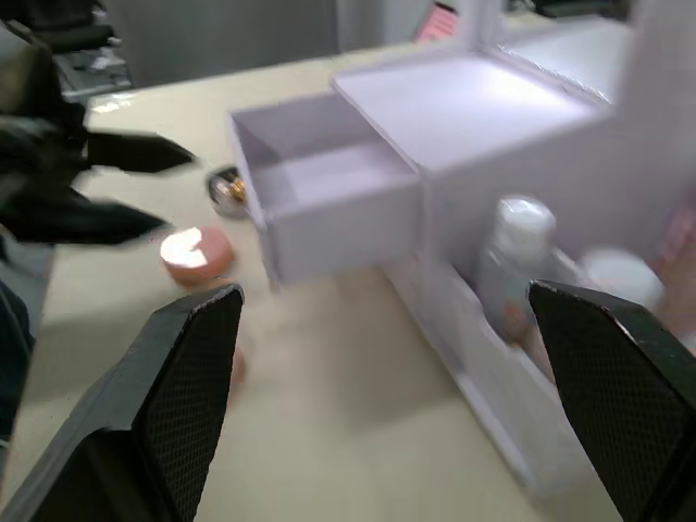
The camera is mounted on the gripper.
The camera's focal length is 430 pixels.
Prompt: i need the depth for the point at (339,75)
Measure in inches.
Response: 12.5 in

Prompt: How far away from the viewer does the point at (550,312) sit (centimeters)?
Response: 9.4 cm

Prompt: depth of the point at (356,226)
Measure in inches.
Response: 8.5 in

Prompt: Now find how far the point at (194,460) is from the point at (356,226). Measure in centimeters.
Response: 15.7 cm

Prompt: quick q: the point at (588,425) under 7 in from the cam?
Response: yep

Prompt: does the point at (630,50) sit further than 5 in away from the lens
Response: yep

